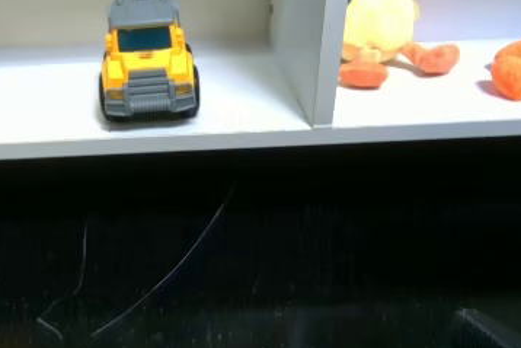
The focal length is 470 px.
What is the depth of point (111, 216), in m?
0.383
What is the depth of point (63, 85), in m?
0.361
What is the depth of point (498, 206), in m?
0.369
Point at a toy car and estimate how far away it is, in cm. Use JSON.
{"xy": [150, 83], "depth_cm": 27.4}
